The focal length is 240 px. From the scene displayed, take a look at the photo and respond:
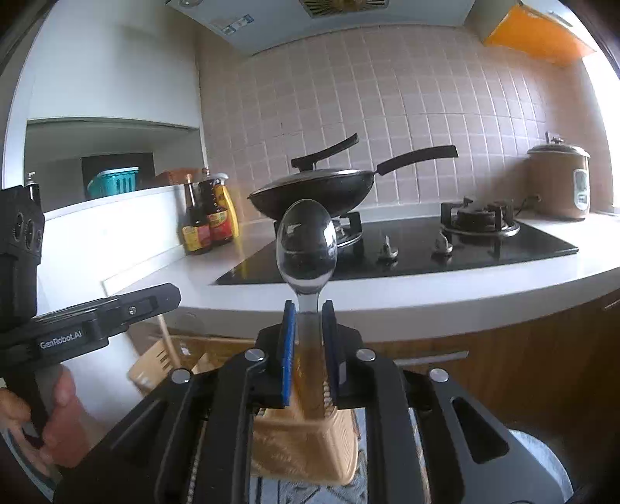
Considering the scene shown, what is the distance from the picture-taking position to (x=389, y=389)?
61 millimetres

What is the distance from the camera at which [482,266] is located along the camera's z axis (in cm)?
29.5

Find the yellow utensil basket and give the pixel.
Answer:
[306, 446]

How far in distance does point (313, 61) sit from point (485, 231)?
0.796 m

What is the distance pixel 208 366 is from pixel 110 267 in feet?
1.700

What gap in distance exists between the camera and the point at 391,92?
652mm

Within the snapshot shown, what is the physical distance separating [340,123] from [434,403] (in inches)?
33.06

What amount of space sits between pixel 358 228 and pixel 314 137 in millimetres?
415

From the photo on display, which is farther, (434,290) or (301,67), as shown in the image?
(301,67)

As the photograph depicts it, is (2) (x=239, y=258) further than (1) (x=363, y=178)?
Yes

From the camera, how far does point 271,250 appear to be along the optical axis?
23.04 inches

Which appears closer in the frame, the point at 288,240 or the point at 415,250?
the point at 288,240

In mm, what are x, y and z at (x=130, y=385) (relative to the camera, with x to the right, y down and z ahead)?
(-501, 376, 441)

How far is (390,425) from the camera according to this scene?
4.7cm

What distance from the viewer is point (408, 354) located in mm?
280

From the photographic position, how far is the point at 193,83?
753 mm

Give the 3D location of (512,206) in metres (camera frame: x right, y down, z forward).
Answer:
(0.512, -0.115, 0.432)

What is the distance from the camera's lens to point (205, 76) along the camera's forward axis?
772 millimetres

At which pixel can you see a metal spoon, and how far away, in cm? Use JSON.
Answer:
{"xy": [306, 242], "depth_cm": 11.9}
